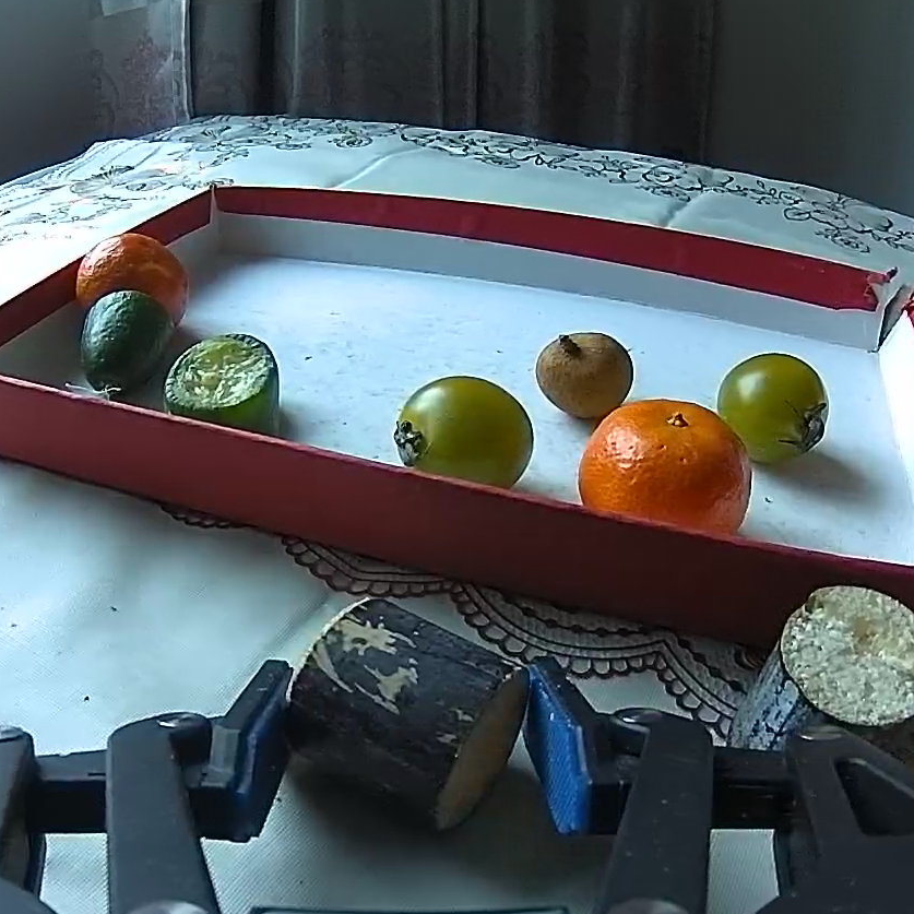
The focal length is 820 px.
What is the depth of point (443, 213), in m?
0.341
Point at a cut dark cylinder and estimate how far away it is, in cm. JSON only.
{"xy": [401, 708], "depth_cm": 13.2}
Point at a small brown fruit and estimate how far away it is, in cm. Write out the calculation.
Location: (582, 368)
Edges: (558, 407), (613, 338)
Apparent size = sqrt((613 - 558)**2 + (407 - 338)**2) = 88 px
Actual size ~ 2.8 cm
Depth = focal length * actual size / apparent size = 820 * 2.8 / 88 = 26.1 cm
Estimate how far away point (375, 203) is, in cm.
34.8
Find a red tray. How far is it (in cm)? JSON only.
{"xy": [370, 294], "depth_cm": 33.3}
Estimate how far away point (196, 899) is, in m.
0.061
